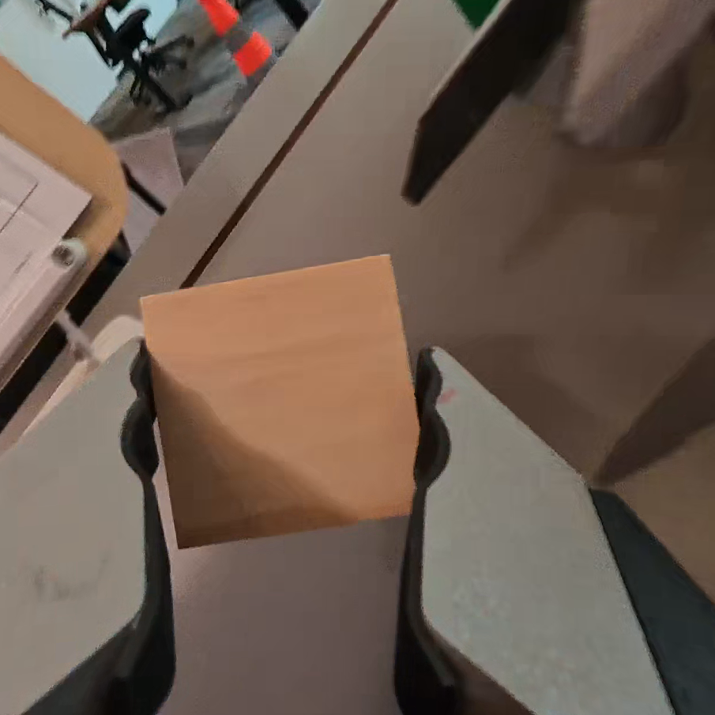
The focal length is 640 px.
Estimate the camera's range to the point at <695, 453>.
I'd say 20.3 centimetres.
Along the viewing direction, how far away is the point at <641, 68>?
10.4 centimetres.
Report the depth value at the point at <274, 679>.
Approximately 23.7 centimetres.
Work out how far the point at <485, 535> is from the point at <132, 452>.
About 5.5 centimetres apart.
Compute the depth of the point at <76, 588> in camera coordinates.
Roughly 7.1 centimetres.
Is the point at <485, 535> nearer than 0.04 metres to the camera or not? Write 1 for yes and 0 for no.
0
